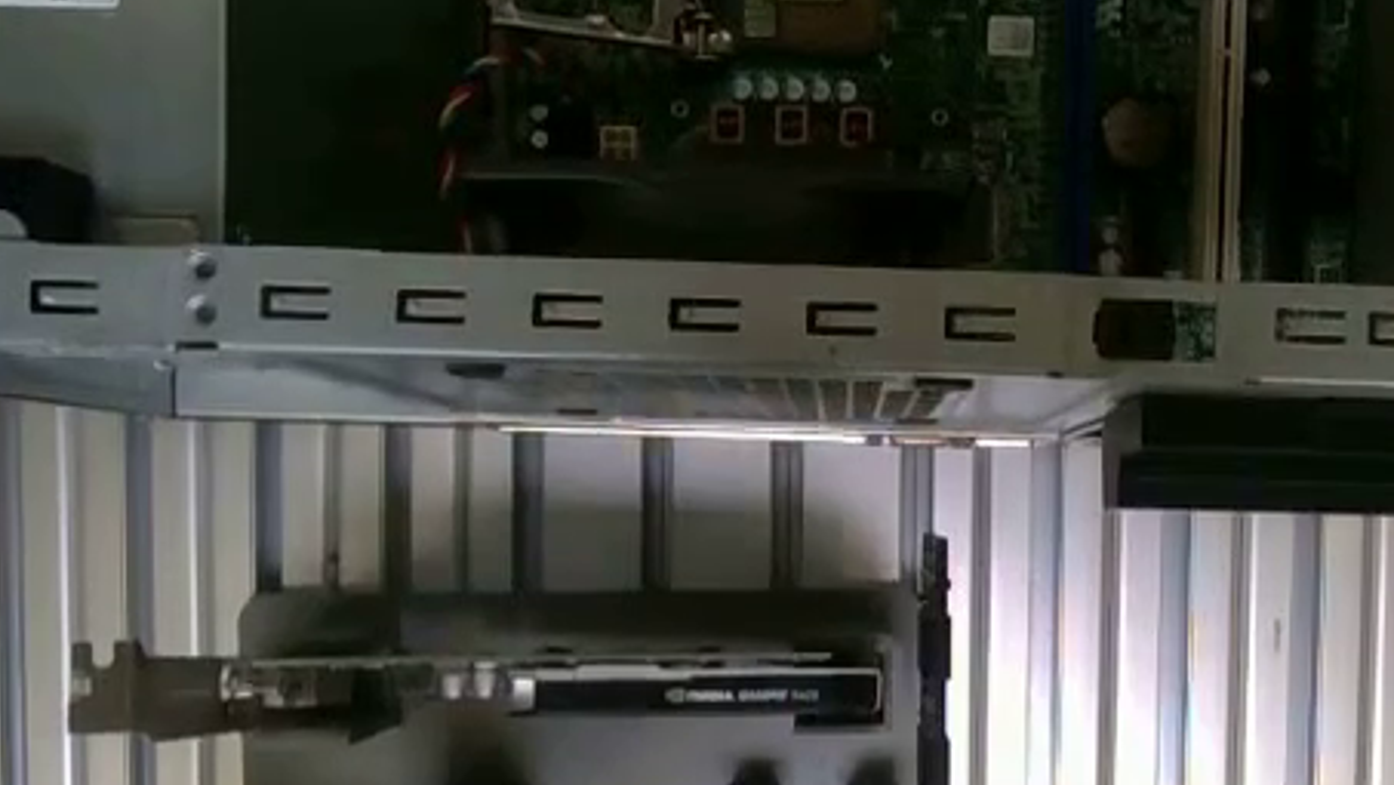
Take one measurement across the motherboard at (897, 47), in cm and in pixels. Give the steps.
True span ≈ 24.8 cm
Endpoints: (469, 47), (1352, 47)
Span in the image = 1352 − 469 = 883 px
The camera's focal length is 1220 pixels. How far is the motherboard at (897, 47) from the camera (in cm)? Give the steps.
Depth = focal length × true span / span in the image = 1220 × 24.8 / 883 = 34.3 cm
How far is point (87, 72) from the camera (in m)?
0.208
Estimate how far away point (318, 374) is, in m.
0.232
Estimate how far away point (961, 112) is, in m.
0.347
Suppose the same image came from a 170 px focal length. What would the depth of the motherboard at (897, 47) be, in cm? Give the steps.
Depth = focal length × true span / span in the image = 170 × 24.8 / 883 = 4.8 cm
